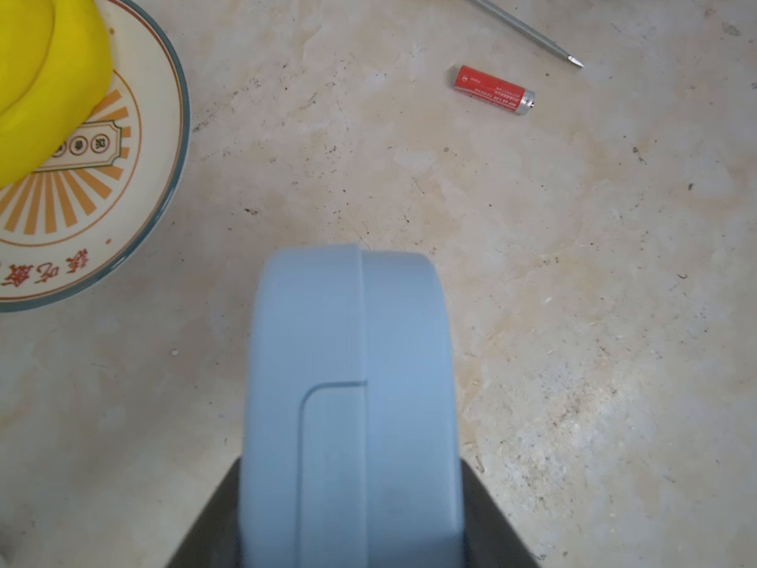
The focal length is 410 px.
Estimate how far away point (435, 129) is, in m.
0.26
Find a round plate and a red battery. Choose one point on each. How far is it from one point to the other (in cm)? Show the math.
Round plate: pixel (10, 249), depth ≈ 24.0 cm
Red battery: pixel (481, 85), depth ≈ 25.0 cm
Gap across the image ≈ 29.3 cm
Depth gap = 25.0 − 24.0 = 1.0 cm
Distance = √(gap across the image² + depth gap²) = √(29.3² + 1.0²) = 29.3 cm
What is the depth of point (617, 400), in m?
0.23
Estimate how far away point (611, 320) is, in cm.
23.4
